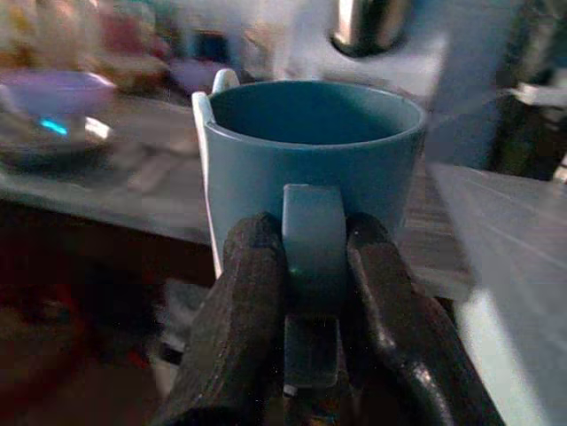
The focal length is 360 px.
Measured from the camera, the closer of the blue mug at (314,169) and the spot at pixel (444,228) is the blue mug at (314,169).
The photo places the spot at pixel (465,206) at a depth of 419 mm.
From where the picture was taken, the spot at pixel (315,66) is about 682 mm away.
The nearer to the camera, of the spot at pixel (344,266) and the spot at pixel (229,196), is the spot at pixel (344,266).
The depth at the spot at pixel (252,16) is 856 mm.
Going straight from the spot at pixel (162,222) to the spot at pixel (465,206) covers 339 mm.
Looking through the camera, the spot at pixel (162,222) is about 335 mm away.
